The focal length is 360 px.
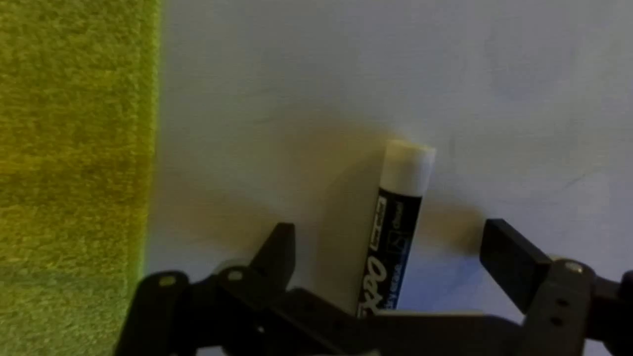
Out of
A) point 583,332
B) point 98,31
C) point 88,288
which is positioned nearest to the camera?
point 583,332

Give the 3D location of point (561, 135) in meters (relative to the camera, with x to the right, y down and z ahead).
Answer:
(0.102, -0.019, 0.153)

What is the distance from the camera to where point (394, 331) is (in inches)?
3.26

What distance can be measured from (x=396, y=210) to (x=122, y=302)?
11.9cm

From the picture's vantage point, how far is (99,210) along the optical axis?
14.0 centimetres

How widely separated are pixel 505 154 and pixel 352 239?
0.074 meters

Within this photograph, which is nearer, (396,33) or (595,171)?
(396,33)

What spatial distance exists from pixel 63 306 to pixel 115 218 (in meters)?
0.045

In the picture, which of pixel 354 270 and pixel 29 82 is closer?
pixel 29 82

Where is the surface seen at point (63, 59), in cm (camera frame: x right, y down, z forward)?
(-8.8, -4.2, 12.6)

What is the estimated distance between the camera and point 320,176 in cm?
14.8

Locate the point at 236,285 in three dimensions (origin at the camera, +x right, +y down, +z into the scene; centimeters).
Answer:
(-2.5, 3.2, 11.0)

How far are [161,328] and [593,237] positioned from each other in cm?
18.2

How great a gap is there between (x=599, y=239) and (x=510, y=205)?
0.048 m

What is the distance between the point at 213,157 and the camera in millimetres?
142

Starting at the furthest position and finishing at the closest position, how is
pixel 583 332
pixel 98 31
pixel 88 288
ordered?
pixel 88 288, pixel 98 31, pixel 583 332

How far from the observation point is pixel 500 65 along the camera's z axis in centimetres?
14.3

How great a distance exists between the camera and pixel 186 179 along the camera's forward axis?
0.143 m

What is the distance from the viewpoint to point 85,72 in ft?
0.418

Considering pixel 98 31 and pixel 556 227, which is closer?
pixel 98 31

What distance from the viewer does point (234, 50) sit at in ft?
0.436

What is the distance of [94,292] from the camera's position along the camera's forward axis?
149 millimetres

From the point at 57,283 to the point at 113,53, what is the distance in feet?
0.310
